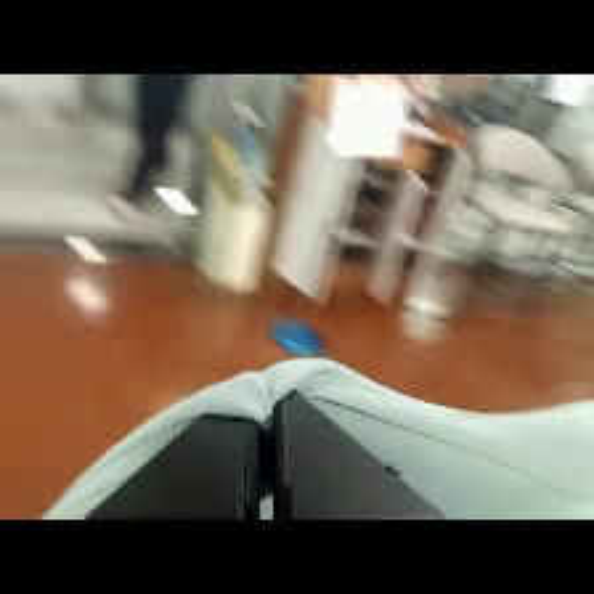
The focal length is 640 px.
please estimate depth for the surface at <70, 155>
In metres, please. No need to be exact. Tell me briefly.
I'd say 2.3 meters.

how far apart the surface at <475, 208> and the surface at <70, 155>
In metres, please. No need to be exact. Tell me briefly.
About 1.6 meters apart.

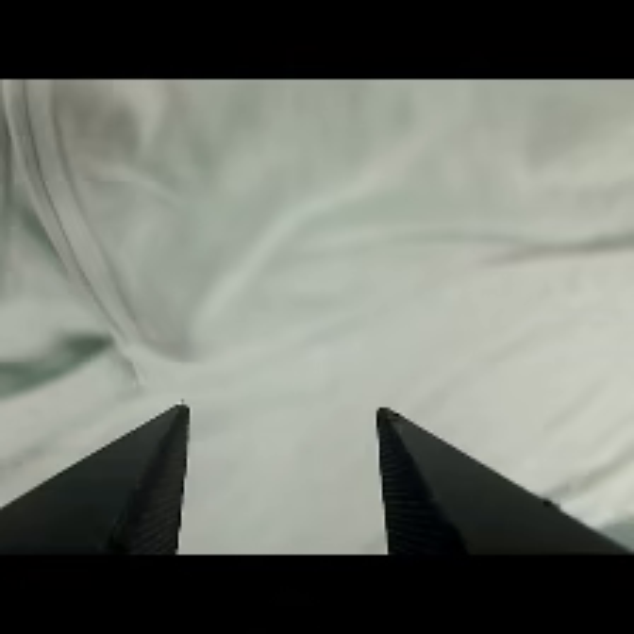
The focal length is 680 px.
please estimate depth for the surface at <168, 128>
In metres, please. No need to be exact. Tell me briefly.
I'd say 0.2 meters.

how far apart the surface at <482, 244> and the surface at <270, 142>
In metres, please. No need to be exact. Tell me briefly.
About 0.1 meters apart.

